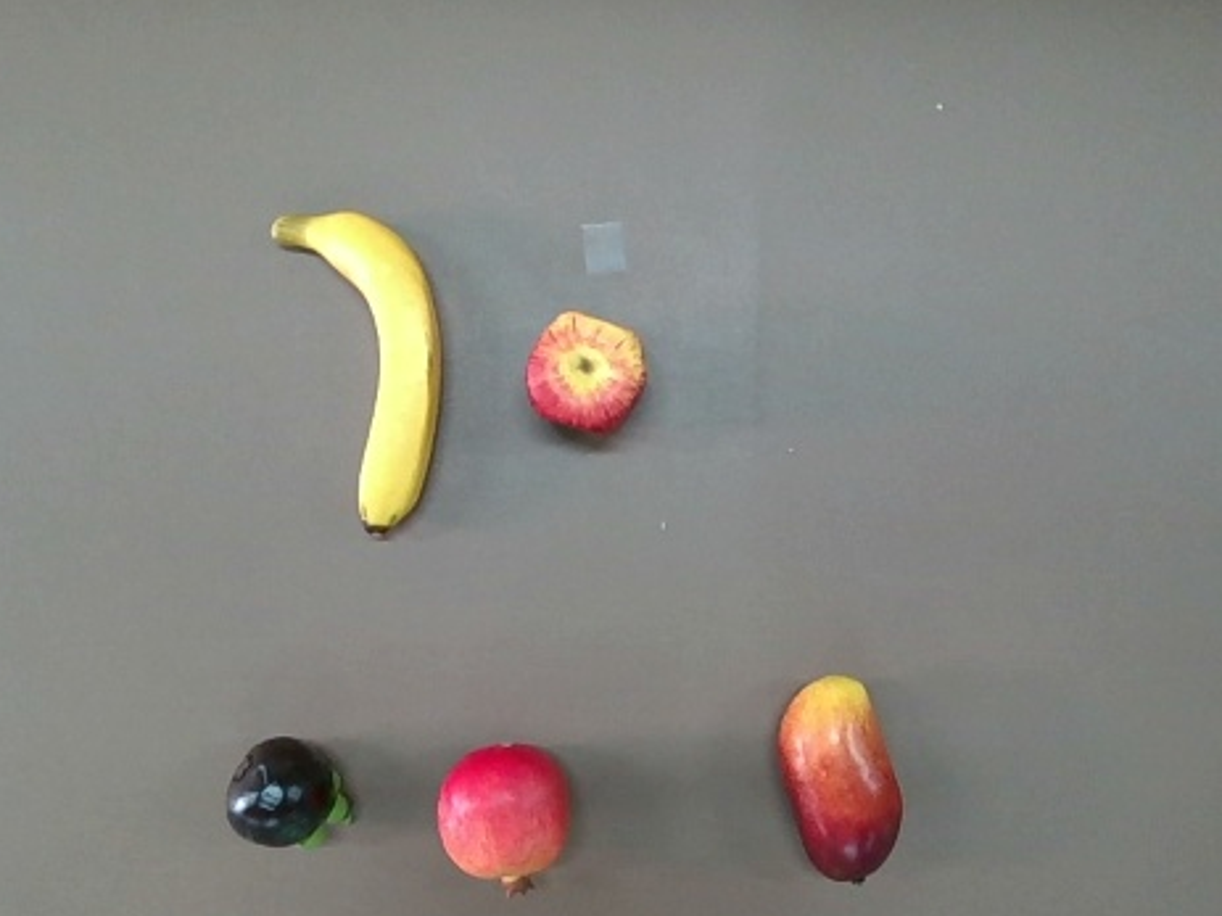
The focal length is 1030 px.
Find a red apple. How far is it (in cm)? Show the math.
Location: (589, 360)
Endpoints: (530, 356), (640, 393)
Apparent span = √((640 - 530)² + (393 - 356)²) = 116 px
Real span ≈ 6.3 cm
Distance from the camera = focal length · real span / apparent span = 1030 · 6.3 / 116 = 55.9 cm
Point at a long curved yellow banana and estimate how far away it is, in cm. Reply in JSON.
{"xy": [365, 249], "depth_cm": 57.9}
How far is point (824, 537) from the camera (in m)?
0.623
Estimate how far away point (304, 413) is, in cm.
61.3
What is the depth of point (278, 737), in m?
0.615
